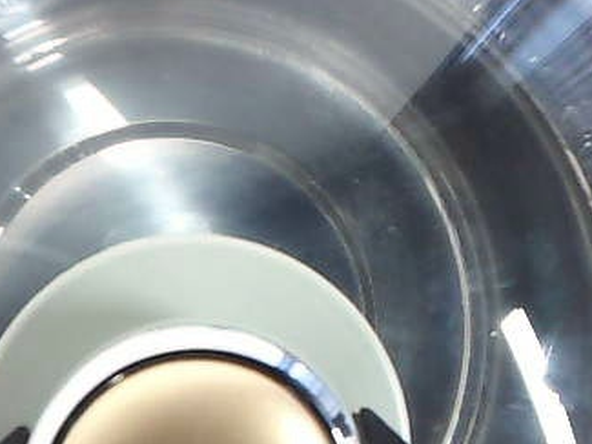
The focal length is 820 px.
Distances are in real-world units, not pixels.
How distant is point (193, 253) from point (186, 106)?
14.3cm

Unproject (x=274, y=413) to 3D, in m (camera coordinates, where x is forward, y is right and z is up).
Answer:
(0.107, -0.003, -0.025)

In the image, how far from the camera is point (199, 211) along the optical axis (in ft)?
0.893

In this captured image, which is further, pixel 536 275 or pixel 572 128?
pixel 536 275

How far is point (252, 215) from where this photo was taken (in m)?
0.276

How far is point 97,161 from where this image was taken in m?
0.265

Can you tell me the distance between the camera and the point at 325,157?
0.271 m

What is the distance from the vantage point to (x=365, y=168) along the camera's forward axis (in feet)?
0.885

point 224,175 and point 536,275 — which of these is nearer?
point 536,275

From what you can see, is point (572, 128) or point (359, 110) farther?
point (359, 110)

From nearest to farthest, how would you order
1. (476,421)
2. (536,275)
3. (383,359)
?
1. (383,359)
2. (536,275)
3. (476,421)

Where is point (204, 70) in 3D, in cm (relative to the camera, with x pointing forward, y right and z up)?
(25.3, -2.8, 4.7)

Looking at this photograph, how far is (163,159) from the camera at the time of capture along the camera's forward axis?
0.269 m

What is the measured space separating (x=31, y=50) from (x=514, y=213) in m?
0.138

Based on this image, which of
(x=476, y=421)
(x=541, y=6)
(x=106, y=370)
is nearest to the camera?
(x=106, y=370)

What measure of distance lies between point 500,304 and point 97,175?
5.18 inches

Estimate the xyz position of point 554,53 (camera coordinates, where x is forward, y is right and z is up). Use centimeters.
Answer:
(19.2, 5.7, 3.7)

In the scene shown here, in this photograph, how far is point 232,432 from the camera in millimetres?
106

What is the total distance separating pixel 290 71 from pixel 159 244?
0.457ft

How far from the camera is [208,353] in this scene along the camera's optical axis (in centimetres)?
10.7

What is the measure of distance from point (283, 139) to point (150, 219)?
0.051m

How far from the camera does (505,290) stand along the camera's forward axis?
0.825 ft

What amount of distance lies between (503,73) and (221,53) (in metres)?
0.086
